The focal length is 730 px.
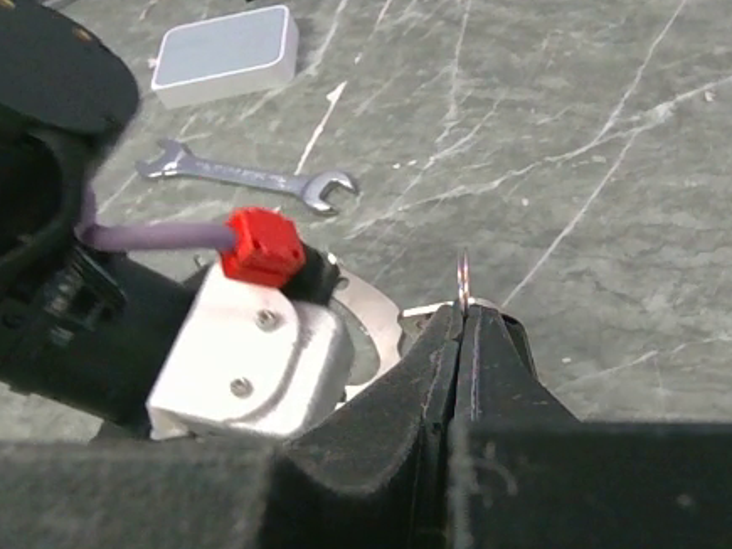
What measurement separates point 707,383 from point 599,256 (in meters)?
0.094

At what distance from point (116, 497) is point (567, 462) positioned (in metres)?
0.020

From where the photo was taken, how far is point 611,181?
1.393 feet

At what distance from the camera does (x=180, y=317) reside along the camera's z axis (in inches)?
10.97

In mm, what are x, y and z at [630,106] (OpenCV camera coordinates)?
(172, -109, 450)

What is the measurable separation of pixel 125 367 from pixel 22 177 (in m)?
0.075

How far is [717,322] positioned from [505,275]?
0.394 feet

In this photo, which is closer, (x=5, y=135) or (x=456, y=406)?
(x=456, y=406)

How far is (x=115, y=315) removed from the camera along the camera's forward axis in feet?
0.865

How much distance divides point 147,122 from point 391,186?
0.218m

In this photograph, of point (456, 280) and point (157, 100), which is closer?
point (456, 280)

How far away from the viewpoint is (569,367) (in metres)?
0.374

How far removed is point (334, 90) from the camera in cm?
54.2

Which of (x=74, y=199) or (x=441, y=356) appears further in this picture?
(x=74, y=199)

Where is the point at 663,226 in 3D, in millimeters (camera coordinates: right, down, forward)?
(171, -27, 398)

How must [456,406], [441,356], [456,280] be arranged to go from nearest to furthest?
[456,406] → [441,356] → [456,280]

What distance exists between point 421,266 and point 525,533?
0.408 metres

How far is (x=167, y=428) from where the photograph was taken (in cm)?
22.5

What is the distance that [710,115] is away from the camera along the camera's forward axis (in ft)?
1.400

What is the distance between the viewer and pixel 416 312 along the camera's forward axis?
1.374 feet

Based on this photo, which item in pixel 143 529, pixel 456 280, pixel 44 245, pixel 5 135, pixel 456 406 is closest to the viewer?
pixel 143 529

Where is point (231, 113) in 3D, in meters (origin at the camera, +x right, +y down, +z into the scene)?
(-0.097, -0.120, 0.561)

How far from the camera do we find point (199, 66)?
56.9cm
